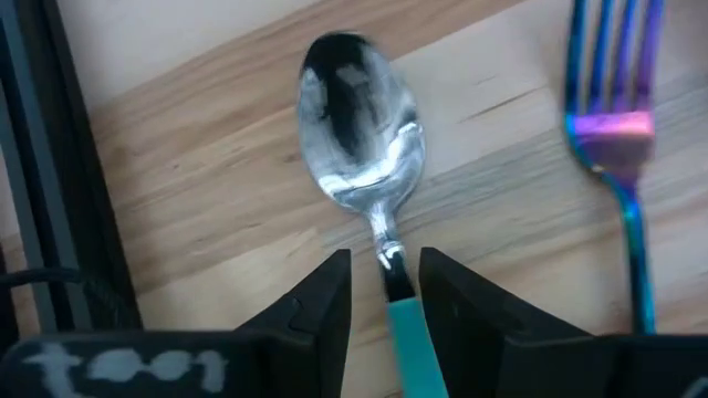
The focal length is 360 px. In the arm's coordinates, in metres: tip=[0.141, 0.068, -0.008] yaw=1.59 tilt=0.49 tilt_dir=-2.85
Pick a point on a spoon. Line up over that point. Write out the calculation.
Spoon: at (362, 145)
Where the gripper would land: (389, 265)
Gap right in the picture ~ -0.006 m
Gap up in the picture ~ 0.035 m
Picture right, in the arm's axes = (cos(yaw), sin(yaw)) = (cos(1.59), sin(1.59)) = (-0.019, 1.000)
Picture up, in the arm's axes = (-sin(yaw), cos(yaw)) = (-1.000, -0.019)
Move = gap right * picture right + gap up * picture up = -0.006 * (-0.019, 1.000) + 0.035 * (-1.000, -0.019) = (-0.035, -0.007) m
Target = tip + move = (0.141, 0.068) + (-0.035, -0.007) = (0.106, 0.061) m
Length of the move = sqrt((-0.035)**2 + (-0.007)**2) = 0.036 m
Lined up before moving (within 0.02 m)? 0.036 >= 0.02, so no
